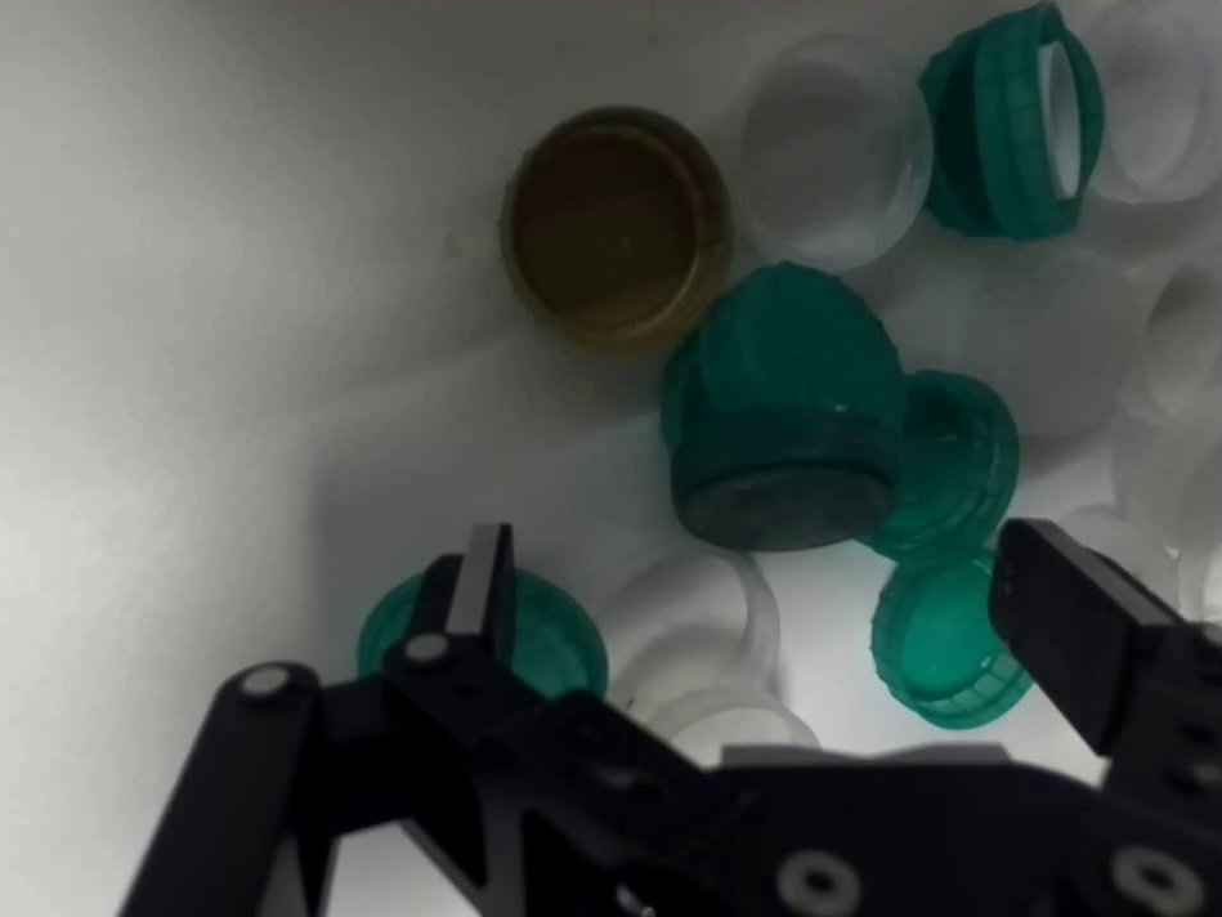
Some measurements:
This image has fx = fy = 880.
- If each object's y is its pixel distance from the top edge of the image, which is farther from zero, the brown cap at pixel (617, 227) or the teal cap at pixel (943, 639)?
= the teal cap
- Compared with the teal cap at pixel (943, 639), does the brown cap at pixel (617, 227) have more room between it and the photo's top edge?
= no
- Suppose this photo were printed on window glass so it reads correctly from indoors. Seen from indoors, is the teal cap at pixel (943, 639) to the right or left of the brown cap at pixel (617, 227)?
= right
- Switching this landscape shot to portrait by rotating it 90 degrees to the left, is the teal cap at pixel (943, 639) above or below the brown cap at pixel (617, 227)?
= above
